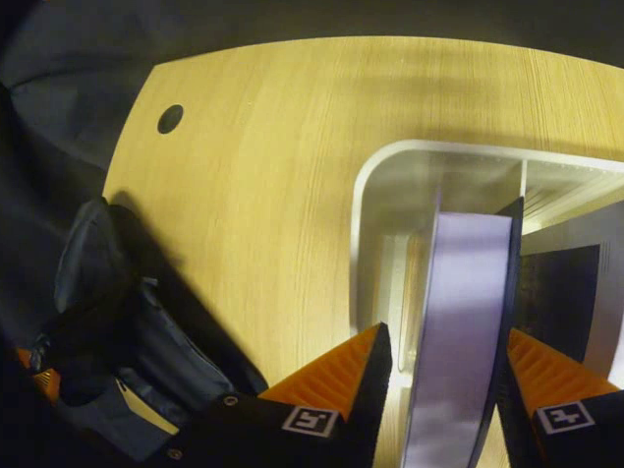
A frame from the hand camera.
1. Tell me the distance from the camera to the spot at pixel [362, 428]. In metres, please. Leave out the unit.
0.085
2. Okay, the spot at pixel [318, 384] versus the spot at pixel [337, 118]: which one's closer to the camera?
spot at pixel [318, 384]
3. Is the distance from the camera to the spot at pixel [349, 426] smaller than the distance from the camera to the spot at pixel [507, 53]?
Yes
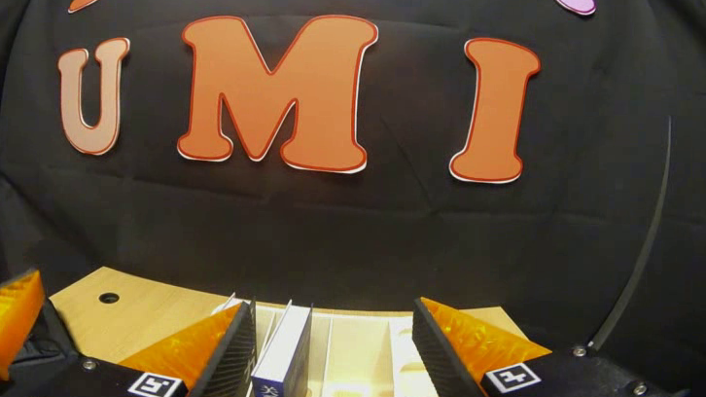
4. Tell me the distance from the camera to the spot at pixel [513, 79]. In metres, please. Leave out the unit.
0.461
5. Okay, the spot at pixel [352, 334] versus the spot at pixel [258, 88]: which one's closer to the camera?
spot at pixel [352, 334]
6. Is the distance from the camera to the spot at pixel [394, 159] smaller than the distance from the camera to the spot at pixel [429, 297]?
Yes
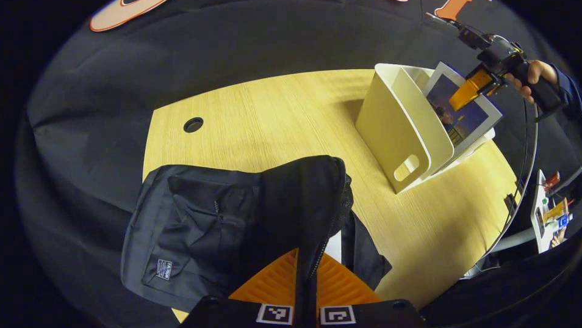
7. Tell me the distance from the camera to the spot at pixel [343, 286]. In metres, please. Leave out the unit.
0.082
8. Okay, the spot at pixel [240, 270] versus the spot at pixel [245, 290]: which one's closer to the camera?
spot at pixel [245, 290]
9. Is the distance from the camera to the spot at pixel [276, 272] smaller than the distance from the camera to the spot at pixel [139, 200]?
Yes
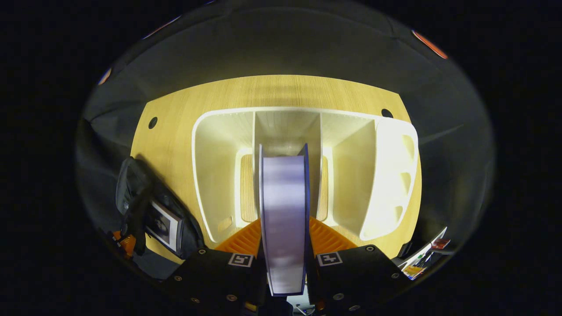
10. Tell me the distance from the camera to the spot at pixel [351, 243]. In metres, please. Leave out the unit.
0.081
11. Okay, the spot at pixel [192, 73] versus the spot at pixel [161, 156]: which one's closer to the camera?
spot at pixel [192, 73]
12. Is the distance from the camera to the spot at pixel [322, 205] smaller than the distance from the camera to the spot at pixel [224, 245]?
No
